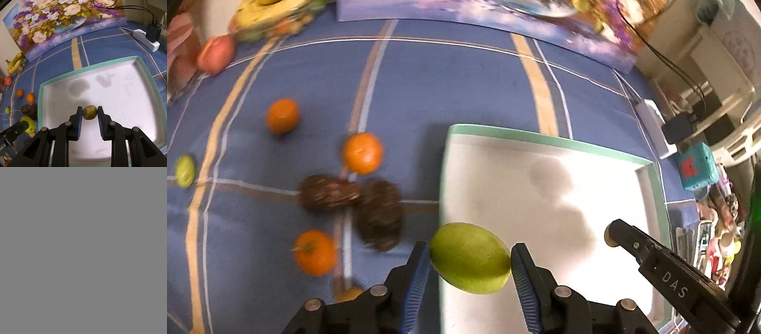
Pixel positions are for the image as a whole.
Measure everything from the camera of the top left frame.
Looking at the white power strip @ (146,39) and the small brownish-green fruit @ (90,112), the one further back is the white power strip.
The vector from the white power strip @ (146,39) to the small brownish-green fruit @ (90,112) has a length of 11.8 in.
From the viewpoint of this photo, the spot at pixel (48,116) is 7.6 in away.
In camera coordinates, the spot at pixel (66,52) has a depth of 11.2 in.
The z-distance from the camera to the spot at pixel (87,65) is 8.8 in.
The distance between the camera and the spot at pixel (33,73) comes out to 12.2 in.
The spot at pixel (99,77) is at a depth of 7.7 in.
